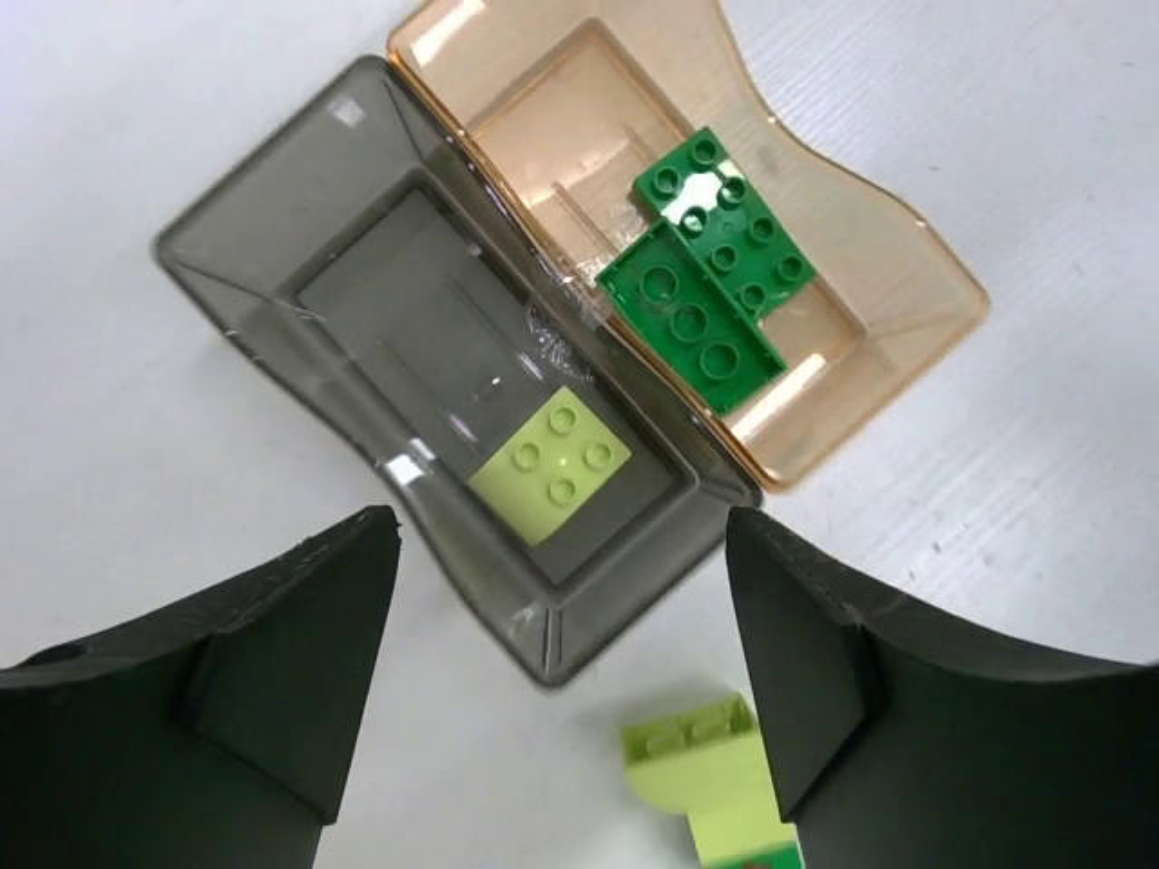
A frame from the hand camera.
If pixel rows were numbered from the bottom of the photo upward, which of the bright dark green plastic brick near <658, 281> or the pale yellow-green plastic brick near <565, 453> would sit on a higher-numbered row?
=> the bright dark green plastic brick
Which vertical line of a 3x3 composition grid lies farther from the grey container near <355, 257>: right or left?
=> right
